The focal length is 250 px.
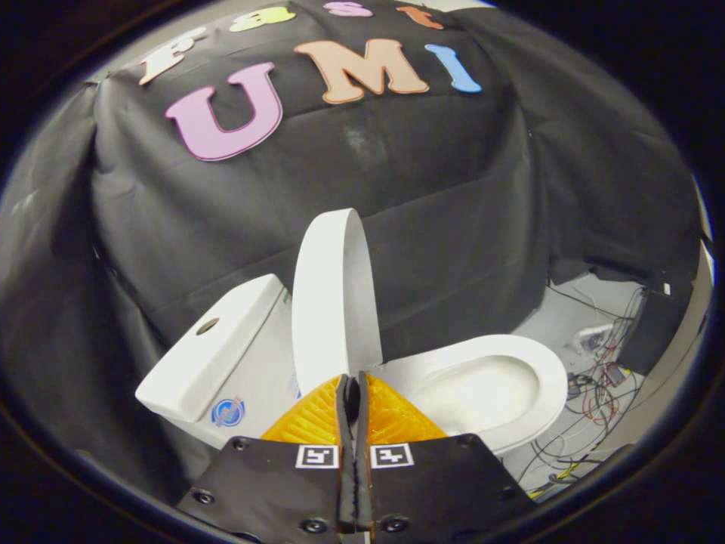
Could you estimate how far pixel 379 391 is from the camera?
11.4cm

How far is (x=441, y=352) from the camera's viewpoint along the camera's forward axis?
19.40 inches

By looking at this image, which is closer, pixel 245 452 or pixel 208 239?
pixel 245 452

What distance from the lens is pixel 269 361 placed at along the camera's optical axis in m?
0.32

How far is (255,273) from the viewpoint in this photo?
607 millimetres

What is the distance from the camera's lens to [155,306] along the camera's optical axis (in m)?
0.52

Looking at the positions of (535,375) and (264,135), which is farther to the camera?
(264,135)

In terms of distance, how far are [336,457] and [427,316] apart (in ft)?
2.59

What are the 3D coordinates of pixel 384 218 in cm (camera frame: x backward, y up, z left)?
(-67.5, 17.1, -6.0)

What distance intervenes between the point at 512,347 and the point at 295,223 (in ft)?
1.99

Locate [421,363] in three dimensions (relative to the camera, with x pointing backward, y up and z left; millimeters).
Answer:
(-491, -224, -129)

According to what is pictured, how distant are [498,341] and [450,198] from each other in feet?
1.68

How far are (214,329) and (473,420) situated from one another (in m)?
0.57

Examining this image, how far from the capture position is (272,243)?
0.60 m

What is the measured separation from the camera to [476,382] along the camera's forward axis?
47.2cm

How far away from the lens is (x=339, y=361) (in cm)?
13.1

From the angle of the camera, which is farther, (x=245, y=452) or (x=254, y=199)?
(x=254, y=199)
